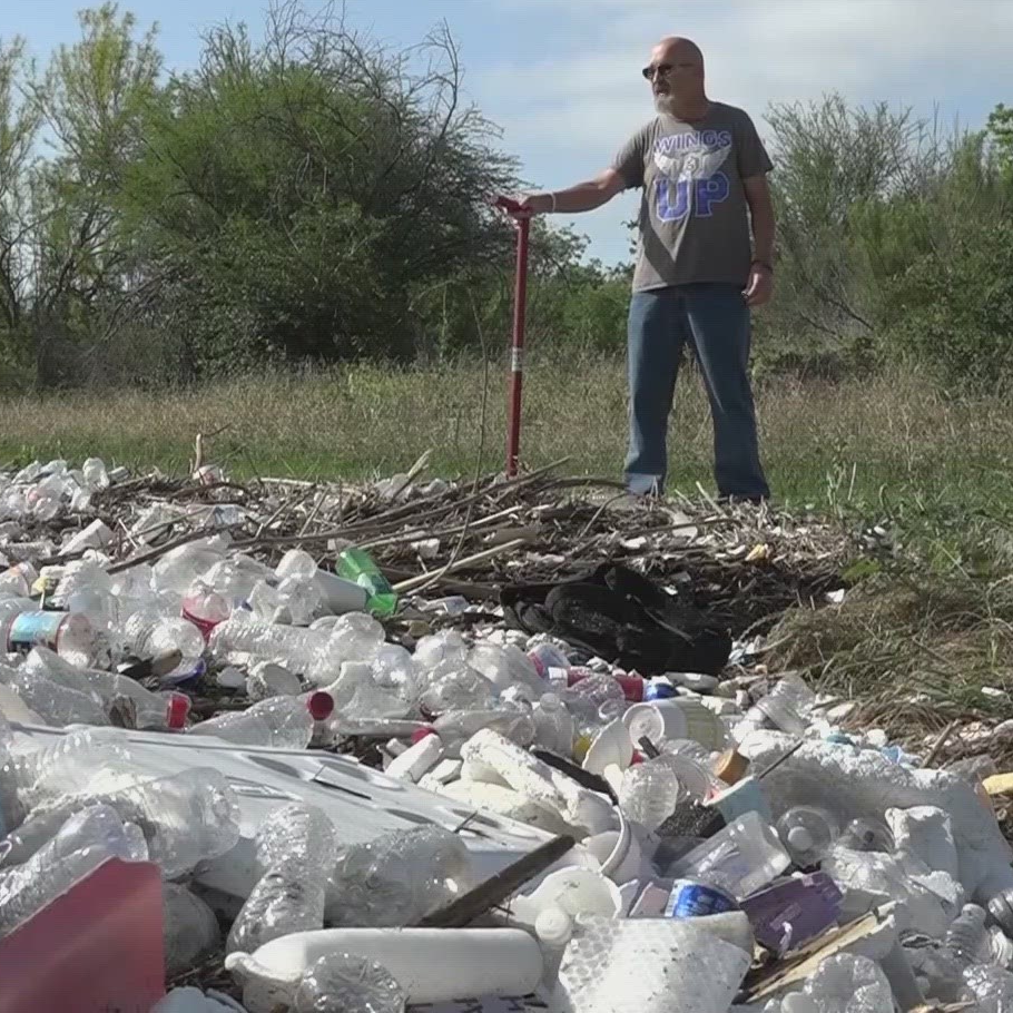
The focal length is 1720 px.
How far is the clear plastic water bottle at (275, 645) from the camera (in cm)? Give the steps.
Edge pixels: (210, 638), (318, 658)
Actual span ≈ 23.7 cm
Span in pixels = sqrt((318 - 210)^2 + (658 - 638)^2) = 110 px
Depth = focal length * actual span / span in pixels = 1720 * 23.7 / 110 = 370.6 cm
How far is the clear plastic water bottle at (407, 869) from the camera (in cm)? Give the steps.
Edge pixels: (332, 874), (466, 873)
Actual span ≈ 16.4 cm
Span in pixels = sqrt((466 - 332)^2 + (874 - 873)^2) = 134 px
Depth = focal length * actual span / span in pixels = 1720 * 16.4 / 134 = 210.5 cm
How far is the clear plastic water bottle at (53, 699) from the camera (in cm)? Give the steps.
Edge pixels: (11, 683), (109, 718)
Actual span ≈ 17.2 cm
Span in pixels = sqrt((109 - 11)^2 + (718 - 683)^2) = 104 px
Depth = focal length * actual span / span in pixels = 1720 * 17.2 / 104 = 284.5 cm
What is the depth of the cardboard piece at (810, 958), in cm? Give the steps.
Edge pixels: (745, 1001), (884, 914)
Actual span ≈ 20.4 cm
Span in pixels = sqrt((884 - 745)^2 + (1001 - 914)^2) = 164 px
Depth = focal length * actual span / span in pixels = 1720 * 20.4 / 164 = 214.0 cm
